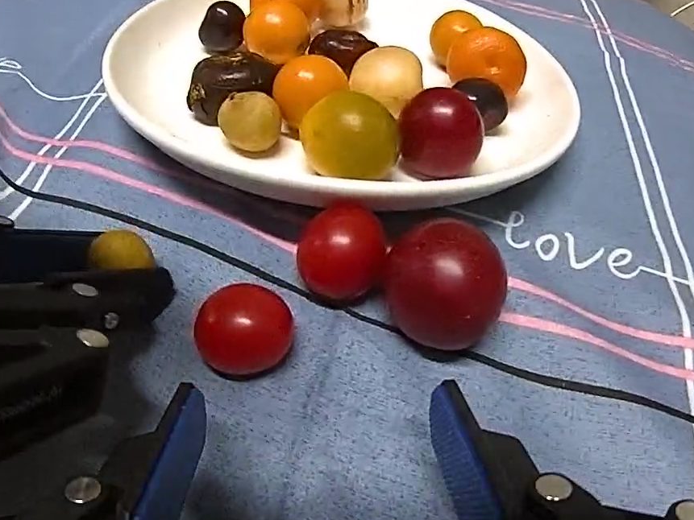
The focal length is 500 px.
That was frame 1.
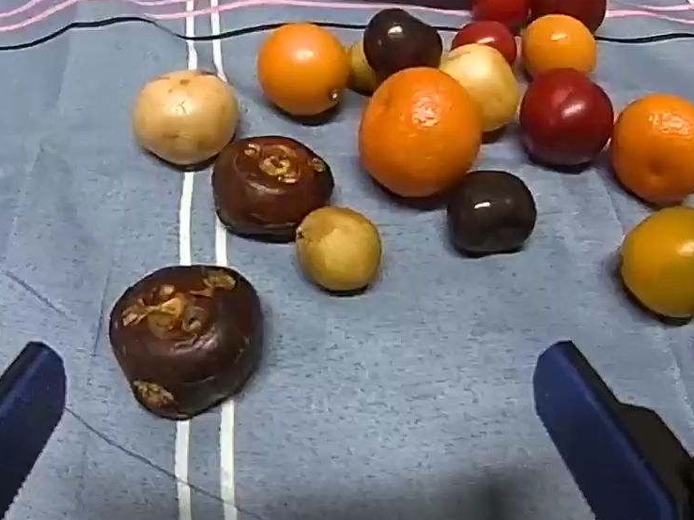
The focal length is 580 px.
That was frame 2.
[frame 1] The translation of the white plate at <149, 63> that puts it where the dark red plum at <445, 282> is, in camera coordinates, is 13.3 cm right, 11.9 cm down and 10.7 cm back.
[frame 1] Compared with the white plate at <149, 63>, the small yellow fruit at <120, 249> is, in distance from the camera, closer.
